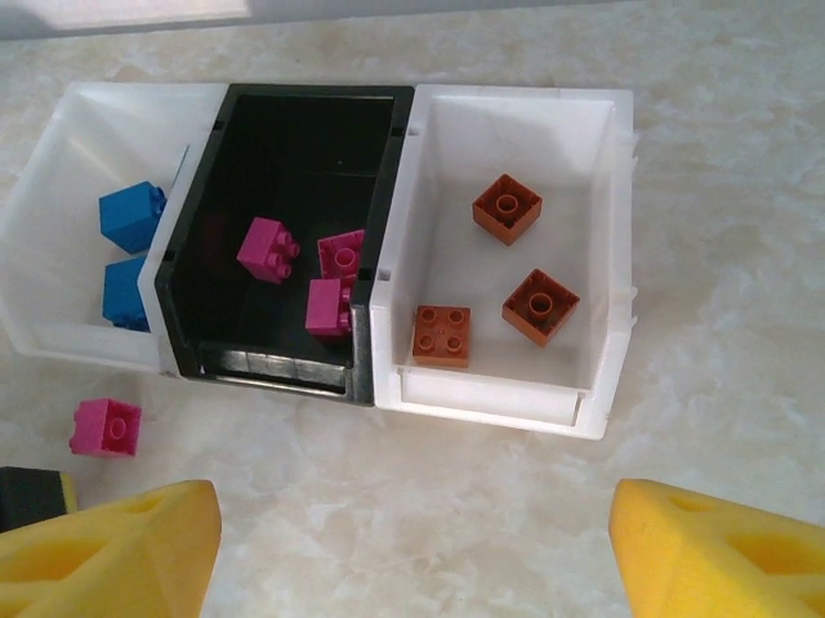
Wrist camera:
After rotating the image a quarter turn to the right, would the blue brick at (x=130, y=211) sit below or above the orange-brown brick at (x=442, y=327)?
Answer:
above
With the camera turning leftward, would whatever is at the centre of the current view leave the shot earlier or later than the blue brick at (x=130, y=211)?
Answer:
earlier
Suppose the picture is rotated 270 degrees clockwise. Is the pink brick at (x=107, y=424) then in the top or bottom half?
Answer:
bottom
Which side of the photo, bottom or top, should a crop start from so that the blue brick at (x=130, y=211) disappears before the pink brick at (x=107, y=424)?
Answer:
top
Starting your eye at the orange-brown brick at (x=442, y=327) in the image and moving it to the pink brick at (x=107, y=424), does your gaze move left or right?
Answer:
left
